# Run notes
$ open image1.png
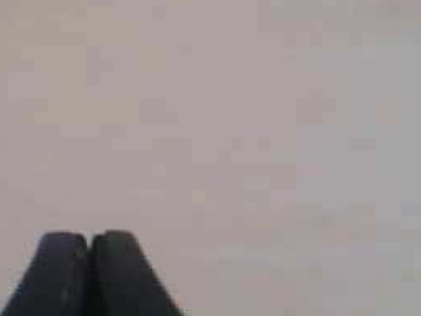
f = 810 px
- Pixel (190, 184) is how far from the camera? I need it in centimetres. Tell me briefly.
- Close to 45.2 cm.
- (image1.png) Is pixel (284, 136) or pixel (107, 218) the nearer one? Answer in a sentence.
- It's pixel (107, 218).
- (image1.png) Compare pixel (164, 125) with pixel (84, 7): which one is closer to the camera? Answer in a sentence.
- The nearer one is pixel (164, 125).
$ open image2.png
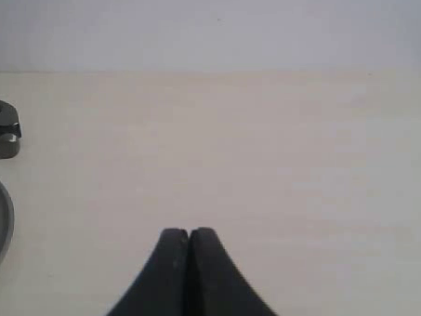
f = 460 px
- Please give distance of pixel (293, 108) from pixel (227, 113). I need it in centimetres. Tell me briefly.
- About 9.2 cm, straight-line.
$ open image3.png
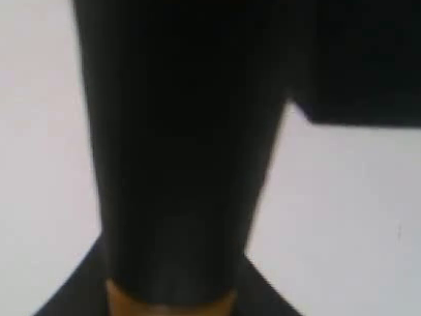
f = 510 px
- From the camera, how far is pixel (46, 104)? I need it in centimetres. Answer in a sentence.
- I'd say 48.9 cm.
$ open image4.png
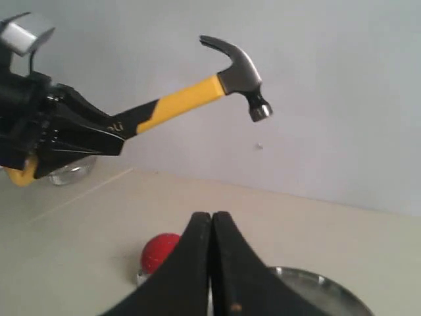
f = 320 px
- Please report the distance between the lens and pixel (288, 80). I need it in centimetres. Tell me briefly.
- Maybe 66.5 cm.
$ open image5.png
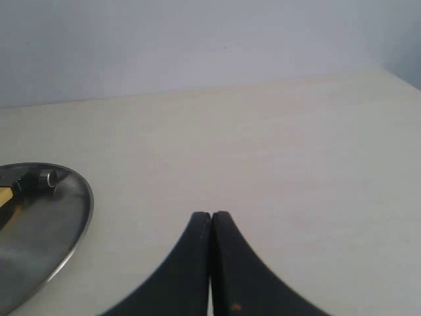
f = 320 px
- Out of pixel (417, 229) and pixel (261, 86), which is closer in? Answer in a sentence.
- That's pixel (417, 229).
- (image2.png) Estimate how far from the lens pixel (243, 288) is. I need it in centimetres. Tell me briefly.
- Depth: 8.9 cm.
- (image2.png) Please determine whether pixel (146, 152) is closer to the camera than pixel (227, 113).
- Yes
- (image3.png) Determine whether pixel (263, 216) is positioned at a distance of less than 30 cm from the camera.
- No
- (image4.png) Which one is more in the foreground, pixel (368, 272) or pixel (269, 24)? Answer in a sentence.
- The closer one is pixel (368, 272).
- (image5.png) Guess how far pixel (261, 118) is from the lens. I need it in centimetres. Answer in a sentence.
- I'd estimate 57.2 cm.
